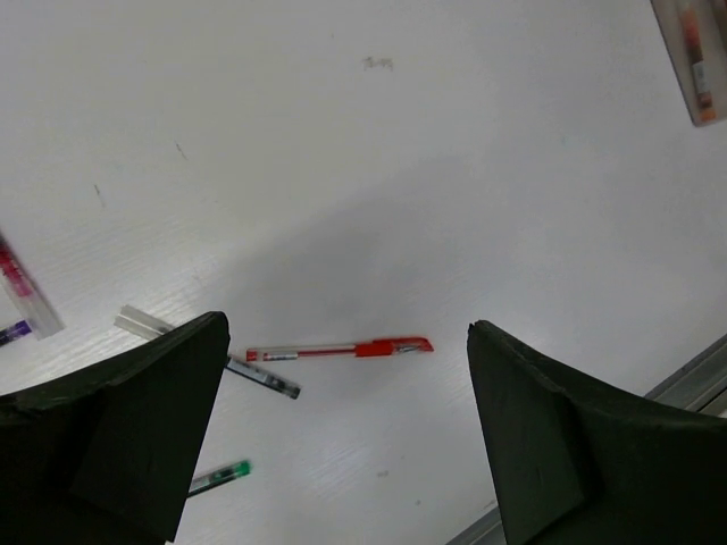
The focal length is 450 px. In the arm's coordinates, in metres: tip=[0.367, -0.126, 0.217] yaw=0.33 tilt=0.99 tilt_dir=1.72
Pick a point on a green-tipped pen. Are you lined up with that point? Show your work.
Green-tipped pen: at (222, 478)
Where the gripper would land if it went straight down: (286, 318)
Error right in the picture ≈ -0.045 m
Error up in the picture ≈ -0.118 m
Picture right, in the arm's axes = (cos(yaw), sin(yaw)) = (cos(0.33), sin(0.33)) = (0.946, 0.324)
Picture up, in the arm's axes = (-sin(yaw), cos(yaw)) = (-0.324, 0.946)
Move = error right * picture right + error up * picture up = -0.045 * (0.946, 0.324) + (-0.118) * (-0.324, 0.946) = (-0.004, -0.126) m
Target = tip + move = (0.367, -0.126) + (-0.004, -0.126) = (0.363, -0.252) m
Distance to move = sqrt((-0.004)^2 + (-0.126)^2) = 0.126 m
Lined up (within 0.02 m)? 0.126 >= 0.02, so no
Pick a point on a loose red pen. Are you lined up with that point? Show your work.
Loose red pen: at (342, 349)
Where the gripper would land if it went straight down: (286, 318)
Error right in the picture ≈ 0.044 m
Error up in the picture ≈ -0.023 m
Picture right, in the arm's axes = (cos(yaw), sin(yaw)) = (cos(0.33), sin(0.33)) = (0.946, 0.324)
Picture up, in the arm's axes = (-sin(yaw), cos(yaw)) = (-0.324, 0.946)
Move = error right * picture right + error up * picture up = 0.044 * (0.946, 0.324) + (-0.023) * (-0.324, 0.946) = (0.049, -0.008) m
Target = tip + move = (0.367, -0.126) + (0.049, -0.008) = (0.416, -0.134) m
Distance to move = sqrt(0.049^2 + (-0.008)^2) = 0.050 m
Lined up (within 0.02 m)? 0.050 >= 0.02, so no
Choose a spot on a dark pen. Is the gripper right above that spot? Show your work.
Dark pen: at (264, 380)
Where the gripper would land if it went straight down: (286, 318)
Error right in the picture ≈ -0.016 m
Error up in the picture ≈ -0.047 m
Picture right, in the arm's axes = (cos(yaw), sin(yaw)) = (cos(0.33), sin(0.33)) = (0.946, 0.324)
Picture up, in the arm's axes = (-sin(yaw), cos(yaw)) = (-0.324, 0.946)
Move = error right * picture right + error up * picture up = -0.016 * (0.946, 0.324) + (-0.047) * (-0.324, 0.946) = (0.000, -0.050) m
Target = tip + move = (0.367, -0.126) + (0.000, -0.050) = (0.367, -0.176) m
Distance to move = sqrt(0.000^2 + (-0.050)^2) = 0.050 m
Lined up (within 0.02 m)? 0.050 >= 0.02, so no
